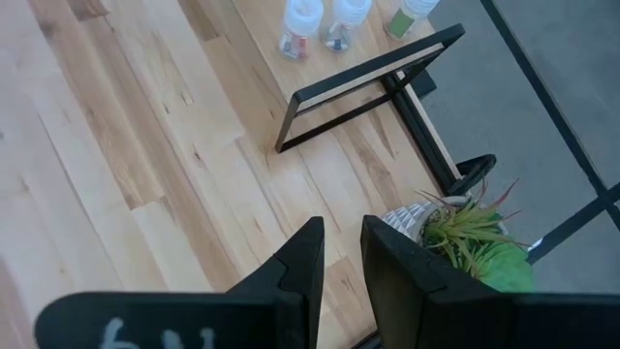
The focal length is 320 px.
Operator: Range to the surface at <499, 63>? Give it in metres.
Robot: 1.536 m
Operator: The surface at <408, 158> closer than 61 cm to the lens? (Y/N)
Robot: Y
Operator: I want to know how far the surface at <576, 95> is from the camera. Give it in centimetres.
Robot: 159.6 cm
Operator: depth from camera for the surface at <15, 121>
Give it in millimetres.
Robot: 384 mm
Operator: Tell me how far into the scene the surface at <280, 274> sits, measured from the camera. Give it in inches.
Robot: 2.6 in
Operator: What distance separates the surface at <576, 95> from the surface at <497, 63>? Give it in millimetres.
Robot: 469 mm
